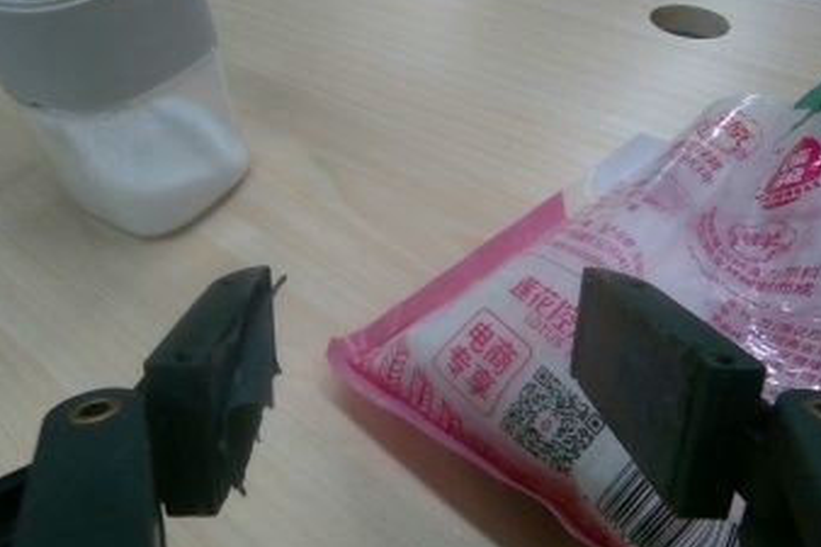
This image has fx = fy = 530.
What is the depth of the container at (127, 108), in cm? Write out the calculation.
Actual span ≈ 7.8 cm
Edges: (30, 118), (208, 5)
Span in the image = √((208 − 30)² + (118 − 5)²) = 211 px
Depth = focal length × actual span ÷ span in the image = 530 × 7.8 ÷ 211 = 19.6 cm
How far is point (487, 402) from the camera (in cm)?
14.4
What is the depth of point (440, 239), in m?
0.230
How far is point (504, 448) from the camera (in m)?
0.142
